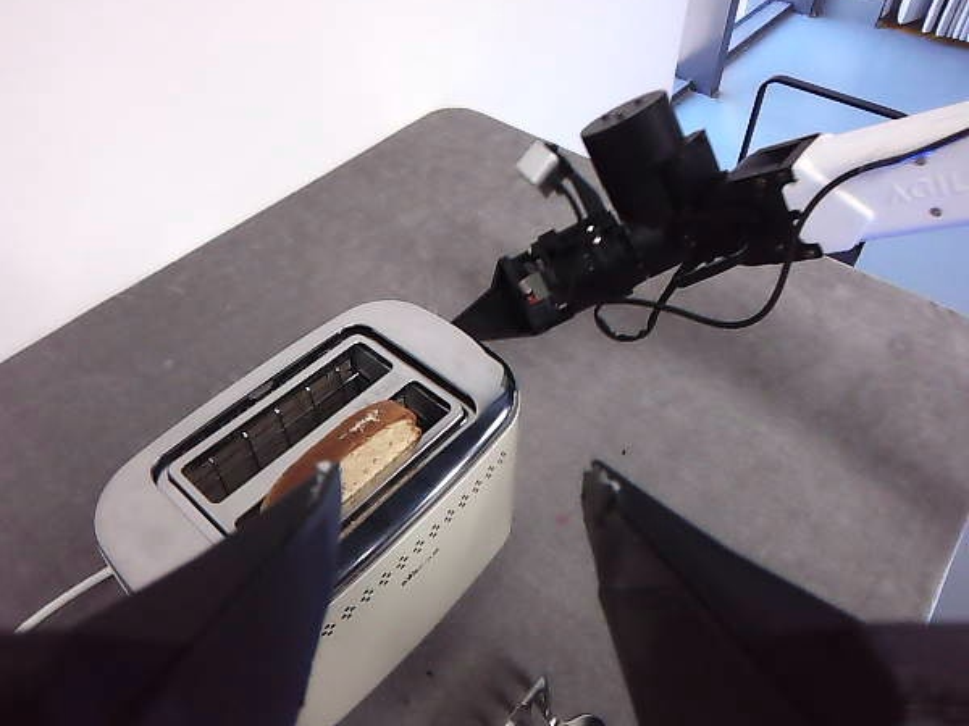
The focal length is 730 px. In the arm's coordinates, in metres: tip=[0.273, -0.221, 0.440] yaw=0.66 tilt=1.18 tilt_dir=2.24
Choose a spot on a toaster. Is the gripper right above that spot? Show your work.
Toaster: at (422, 517)
Spot straight below the gripper: below the picture
Gap right in the picture ~ -0.034 m
Gap up in the picture ~ 0.160 m
Picture right, in the arm's axes = (cos(yaw), sin(yaw)) = (cos(0.66), sin(0.66)) = (0.790, 0.613)
Picture up, in the arm's axes = (-sin(yaw), cos(yaw)) = (-0.613, 0.790)
Move = gap right * picture right + gap up * picture up = -0.034 * (0.790, 0.613) + 0.160 * (-0.613, 0.790) = (-0.125, 0.106) m
New position = tip + move = (0.273, -0.221) + (-0.125, 0.106) = (0.148, -0.115) m
Length of the move = sqrt((-0.125)**2 + 0.106**2) = 0.164 m
Lined up (within 0.02 m)? 0.164 >= 0.02, so no
